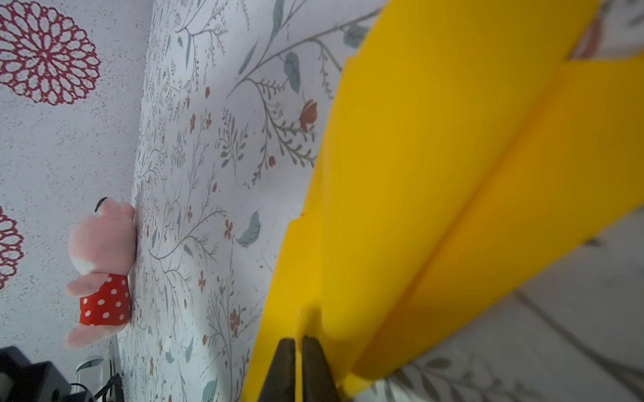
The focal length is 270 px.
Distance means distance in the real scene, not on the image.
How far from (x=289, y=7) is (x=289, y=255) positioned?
11.2 cm

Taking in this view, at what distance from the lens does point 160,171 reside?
1.090 feet

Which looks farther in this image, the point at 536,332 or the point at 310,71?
the point at 310,71

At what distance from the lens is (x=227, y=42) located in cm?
19.0

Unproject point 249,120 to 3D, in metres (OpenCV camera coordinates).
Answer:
(-0.042, -0.043, 0.153)

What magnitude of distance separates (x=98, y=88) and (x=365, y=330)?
0.71 metres

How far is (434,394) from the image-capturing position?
0.07m

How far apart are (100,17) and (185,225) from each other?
22.69 inches

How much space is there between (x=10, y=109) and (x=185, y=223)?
0.53 m

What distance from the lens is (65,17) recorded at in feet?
1.59

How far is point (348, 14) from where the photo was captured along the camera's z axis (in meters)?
0.10

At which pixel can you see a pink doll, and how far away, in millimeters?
[99,270], 375 millimeters

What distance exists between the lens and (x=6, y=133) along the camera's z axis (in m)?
0.45

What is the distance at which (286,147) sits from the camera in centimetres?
12.3

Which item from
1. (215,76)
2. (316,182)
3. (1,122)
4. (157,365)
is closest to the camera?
(316,182)

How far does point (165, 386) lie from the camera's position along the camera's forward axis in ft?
0.77

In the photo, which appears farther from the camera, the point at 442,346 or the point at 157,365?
the point at 157,365

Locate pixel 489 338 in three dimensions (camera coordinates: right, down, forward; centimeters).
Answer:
(3.5, 2.7, 6.1)
